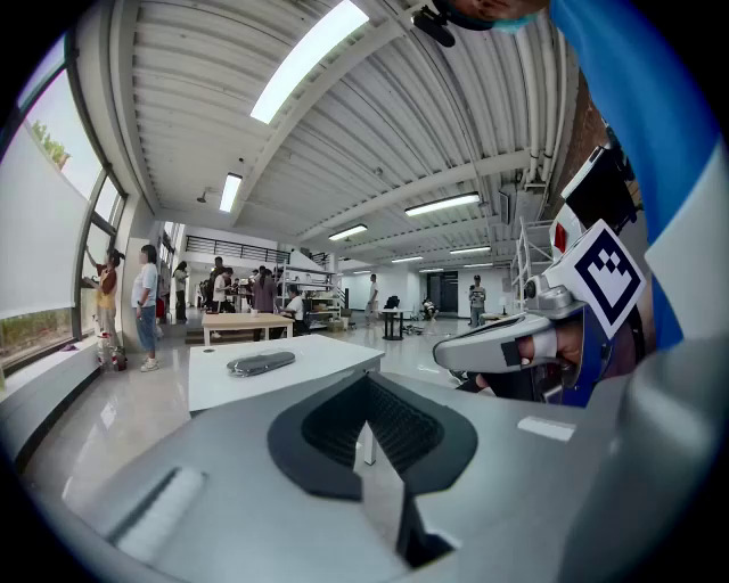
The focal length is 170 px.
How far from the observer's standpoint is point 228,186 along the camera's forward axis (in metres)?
1.836

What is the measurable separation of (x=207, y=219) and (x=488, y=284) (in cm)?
842.4

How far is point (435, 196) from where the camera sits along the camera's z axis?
2796 mm

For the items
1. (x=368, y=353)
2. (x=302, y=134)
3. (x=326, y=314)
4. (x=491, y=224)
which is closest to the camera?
(x=368, y=353)

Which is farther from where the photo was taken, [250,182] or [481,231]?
[481,231]

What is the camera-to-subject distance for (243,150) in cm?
162.7

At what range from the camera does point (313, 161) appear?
6.678ft

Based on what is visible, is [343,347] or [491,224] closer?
[343,347]

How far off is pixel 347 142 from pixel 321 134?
334 mm

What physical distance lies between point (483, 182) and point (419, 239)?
267.5cm

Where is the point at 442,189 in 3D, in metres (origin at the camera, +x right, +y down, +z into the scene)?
(1.387, -1.692, 2.582)

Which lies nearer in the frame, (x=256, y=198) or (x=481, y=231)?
(x=256, y=198)

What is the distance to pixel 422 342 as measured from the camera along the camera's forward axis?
402.6cm

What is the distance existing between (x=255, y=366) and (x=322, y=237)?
485.6 centimetres

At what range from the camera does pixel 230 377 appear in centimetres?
46.0

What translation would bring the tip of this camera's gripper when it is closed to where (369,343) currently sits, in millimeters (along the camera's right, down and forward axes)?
(164, 1295, 3865)

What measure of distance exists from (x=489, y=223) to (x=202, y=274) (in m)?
9.195

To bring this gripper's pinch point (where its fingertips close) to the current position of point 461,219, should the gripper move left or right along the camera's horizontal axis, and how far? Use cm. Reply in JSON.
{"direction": "right", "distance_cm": 233.4}

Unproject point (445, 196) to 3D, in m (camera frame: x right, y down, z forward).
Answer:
(1.531, -1.665, 2.752)

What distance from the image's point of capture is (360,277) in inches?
236.90

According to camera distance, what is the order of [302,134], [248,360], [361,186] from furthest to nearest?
[361,186], [302,134], [248,360]

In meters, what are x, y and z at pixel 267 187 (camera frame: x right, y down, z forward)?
(-1.670, -1.753, 2.536)

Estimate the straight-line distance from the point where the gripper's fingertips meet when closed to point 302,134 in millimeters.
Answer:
2463

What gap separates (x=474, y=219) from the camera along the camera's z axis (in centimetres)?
343.4

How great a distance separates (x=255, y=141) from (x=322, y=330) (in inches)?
184.01

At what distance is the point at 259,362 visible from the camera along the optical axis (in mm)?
559

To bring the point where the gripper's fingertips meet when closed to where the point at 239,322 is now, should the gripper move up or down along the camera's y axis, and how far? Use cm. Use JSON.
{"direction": "down", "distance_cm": 32.4}
